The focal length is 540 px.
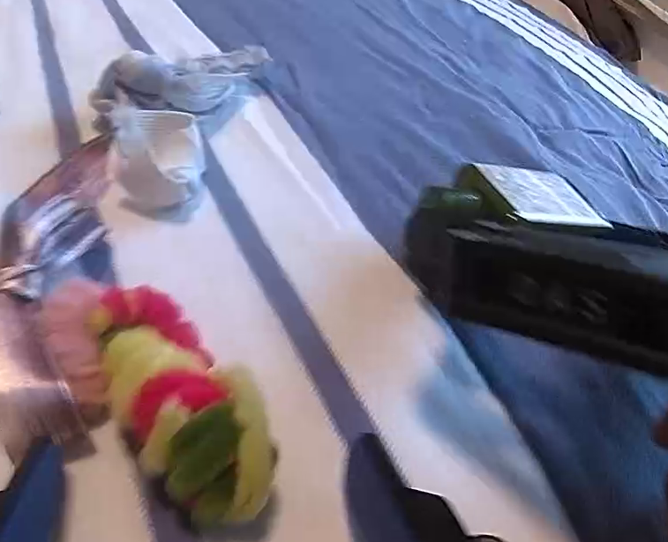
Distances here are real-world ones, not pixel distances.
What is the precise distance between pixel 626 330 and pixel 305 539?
8.3 centimetres

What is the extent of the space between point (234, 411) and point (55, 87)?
0.21 meters

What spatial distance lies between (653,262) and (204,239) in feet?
0.45

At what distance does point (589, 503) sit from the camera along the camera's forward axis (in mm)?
137

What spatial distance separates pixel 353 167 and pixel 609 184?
0.19 meters

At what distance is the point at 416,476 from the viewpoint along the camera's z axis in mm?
131

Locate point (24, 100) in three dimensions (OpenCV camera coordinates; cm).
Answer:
(-14.3, -8.5, 22.1)

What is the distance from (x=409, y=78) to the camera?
1.100ft

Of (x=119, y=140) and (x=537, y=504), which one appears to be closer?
(x=537, y=504)

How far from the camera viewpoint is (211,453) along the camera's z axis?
101mm

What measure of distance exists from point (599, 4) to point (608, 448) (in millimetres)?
1170

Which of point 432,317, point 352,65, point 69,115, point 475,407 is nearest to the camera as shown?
point 475,407

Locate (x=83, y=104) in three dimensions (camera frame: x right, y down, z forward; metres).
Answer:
(-0.113, -0.081, 0.227)

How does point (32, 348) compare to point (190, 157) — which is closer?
point (32, 348)

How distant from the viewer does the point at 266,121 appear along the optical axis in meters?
0.24

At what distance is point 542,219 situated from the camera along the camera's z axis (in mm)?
174

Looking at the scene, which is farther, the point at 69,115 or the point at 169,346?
the point at 69,115

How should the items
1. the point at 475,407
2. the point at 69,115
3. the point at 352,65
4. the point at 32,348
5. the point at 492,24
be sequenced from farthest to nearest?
the point at 492,24, the point at 352,65, the point at 69,115, the point at 475,407, the point at 32,348

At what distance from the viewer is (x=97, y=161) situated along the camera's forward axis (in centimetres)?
18.3

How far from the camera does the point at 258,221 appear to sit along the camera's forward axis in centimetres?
19.2

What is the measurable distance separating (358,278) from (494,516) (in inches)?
3.45

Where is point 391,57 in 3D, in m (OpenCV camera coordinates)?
(0.045, -0.147, 0.359)

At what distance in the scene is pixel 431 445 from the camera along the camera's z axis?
0.14 metres
